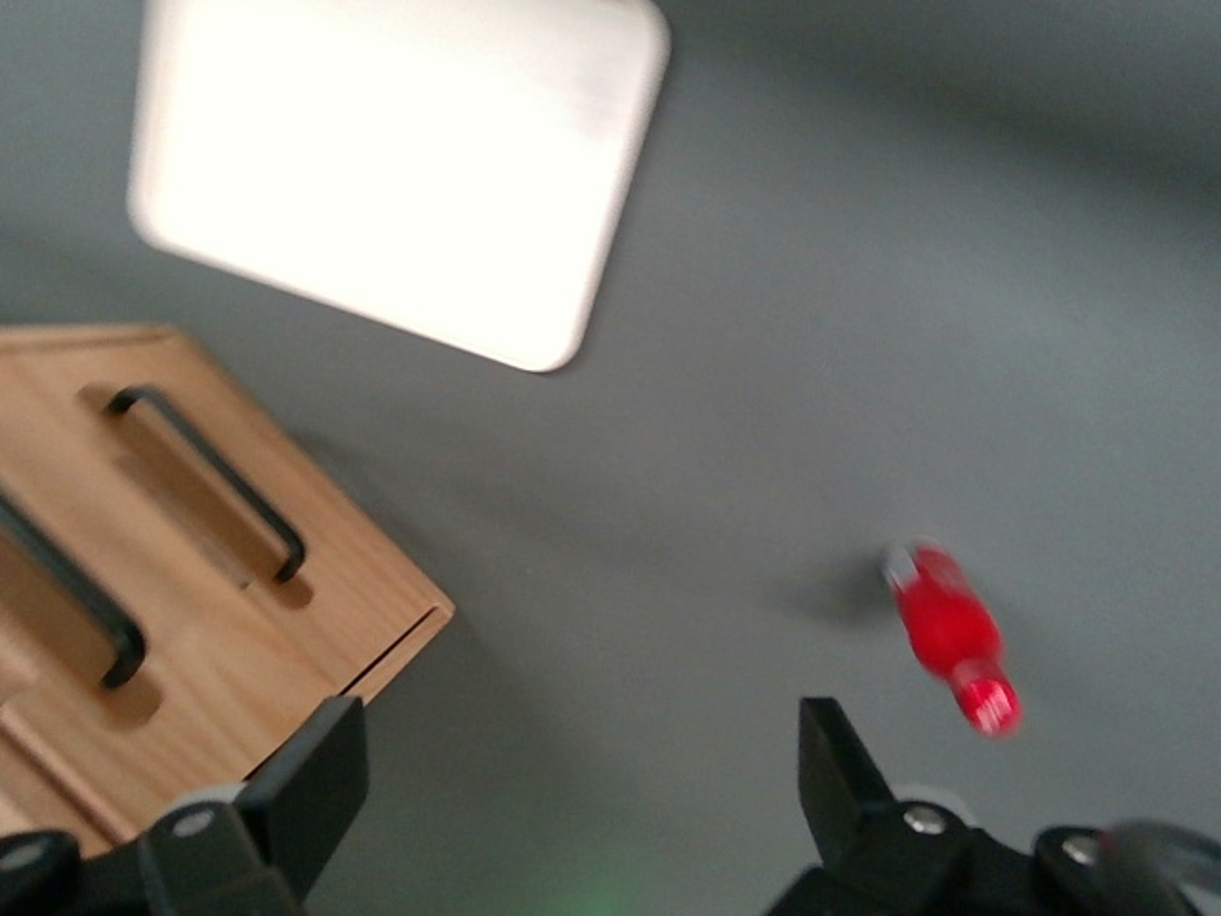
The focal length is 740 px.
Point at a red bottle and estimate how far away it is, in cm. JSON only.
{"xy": [951, 628], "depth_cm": 43.5}
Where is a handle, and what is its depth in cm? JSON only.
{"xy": [117, 624], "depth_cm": 34.6}
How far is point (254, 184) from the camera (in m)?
0.575
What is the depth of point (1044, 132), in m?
0.474
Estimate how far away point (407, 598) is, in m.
0.592
